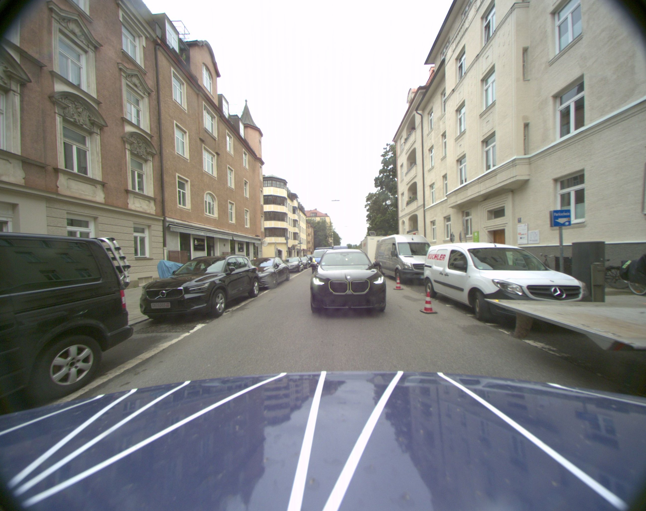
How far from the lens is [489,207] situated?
45.2 ft

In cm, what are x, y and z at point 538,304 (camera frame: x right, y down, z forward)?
(396, 85, 419)

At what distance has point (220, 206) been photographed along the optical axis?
19840mm

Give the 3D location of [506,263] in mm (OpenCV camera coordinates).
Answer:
(4931, 146, 6147)

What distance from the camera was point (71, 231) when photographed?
8775mm

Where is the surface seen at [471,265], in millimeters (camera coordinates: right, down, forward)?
(3484, 169, 5352)

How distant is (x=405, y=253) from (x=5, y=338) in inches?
502

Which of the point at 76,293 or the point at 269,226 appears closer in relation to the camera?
the point at 76,293

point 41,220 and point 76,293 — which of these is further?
point 41,220

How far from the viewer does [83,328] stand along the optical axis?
2.86 metres

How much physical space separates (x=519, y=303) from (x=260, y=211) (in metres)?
28.3

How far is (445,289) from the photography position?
6342 millimetres

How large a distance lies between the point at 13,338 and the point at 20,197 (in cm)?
857

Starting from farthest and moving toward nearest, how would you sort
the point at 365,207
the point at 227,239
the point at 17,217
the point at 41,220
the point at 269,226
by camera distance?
the point at 365,207
the point at 269,226
the point at 227,239
the point at 41,220
the point at 17,217

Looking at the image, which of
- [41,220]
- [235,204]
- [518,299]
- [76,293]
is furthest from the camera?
[235,204]

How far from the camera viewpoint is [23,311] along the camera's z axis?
2.31 meters

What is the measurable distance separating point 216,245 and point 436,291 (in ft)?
58.2

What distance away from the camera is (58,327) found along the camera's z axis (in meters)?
2.61

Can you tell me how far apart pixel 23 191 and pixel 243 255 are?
17.4 m

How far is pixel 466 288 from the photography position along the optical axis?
207 inches

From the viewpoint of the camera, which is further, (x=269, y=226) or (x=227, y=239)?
(x=269, y=226)

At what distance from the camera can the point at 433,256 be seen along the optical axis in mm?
7524

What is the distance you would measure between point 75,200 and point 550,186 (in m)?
19.4
